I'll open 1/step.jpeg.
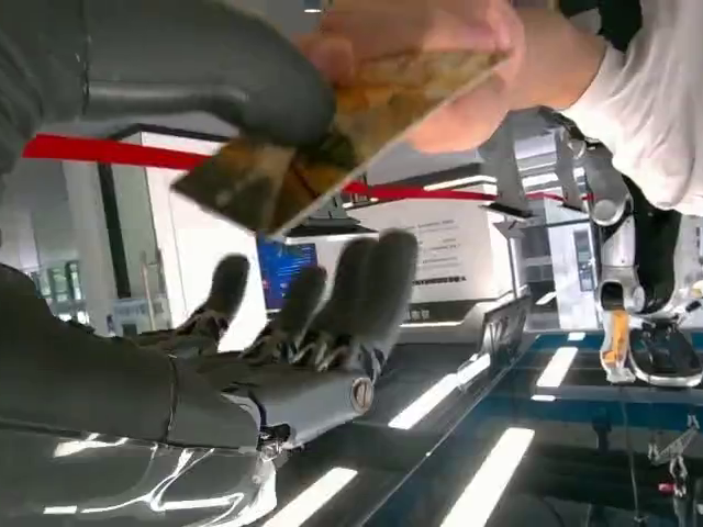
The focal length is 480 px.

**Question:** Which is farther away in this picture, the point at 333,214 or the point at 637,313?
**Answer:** the point at 637,313

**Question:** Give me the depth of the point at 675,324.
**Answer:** roughly 5.7ft

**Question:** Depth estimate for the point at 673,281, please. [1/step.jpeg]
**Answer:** roughly 5.2ft

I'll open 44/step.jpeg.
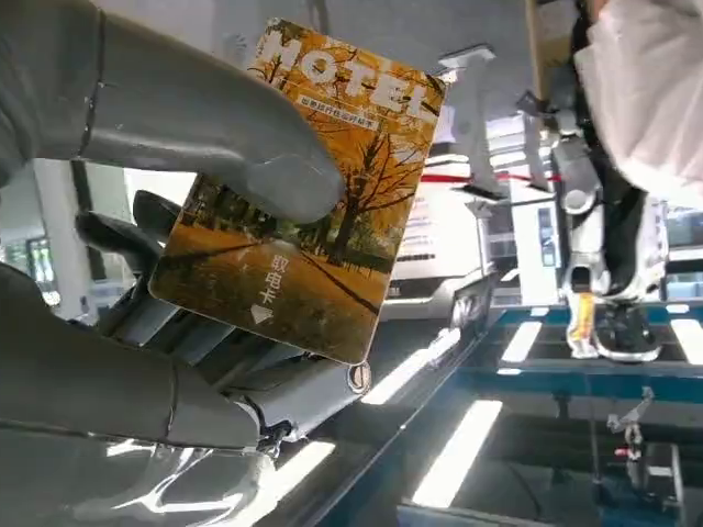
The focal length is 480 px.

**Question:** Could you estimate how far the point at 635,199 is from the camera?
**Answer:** roughly 5.6ft

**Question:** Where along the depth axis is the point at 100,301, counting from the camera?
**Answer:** roughly 10.3ft

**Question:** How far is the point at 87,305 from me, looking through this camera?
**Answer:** roughly 10.4ft

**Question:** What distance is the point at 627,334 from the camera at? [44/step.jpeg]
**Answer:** roughly 6.2ft

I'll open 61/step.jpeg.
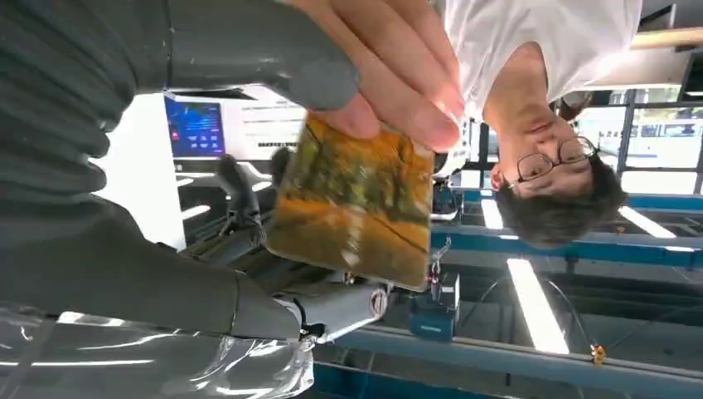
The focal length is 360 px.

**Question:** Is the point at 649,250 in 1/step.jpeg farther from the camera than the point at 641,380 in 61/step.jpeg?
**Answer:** no

